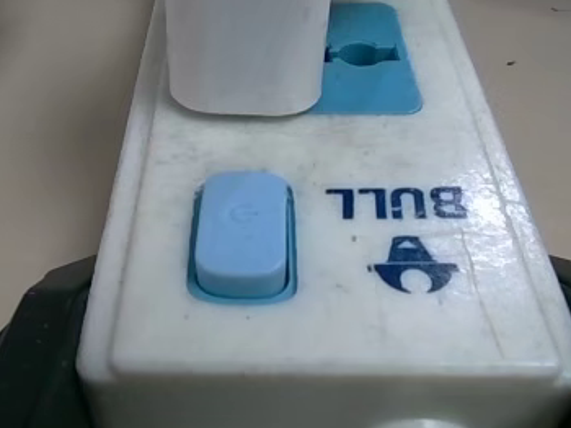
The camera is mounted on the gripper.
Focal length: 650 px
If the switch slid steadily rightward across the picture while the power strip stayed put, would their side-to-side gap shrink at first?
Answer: yes
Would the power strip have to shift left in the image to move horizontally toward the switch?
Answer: yes
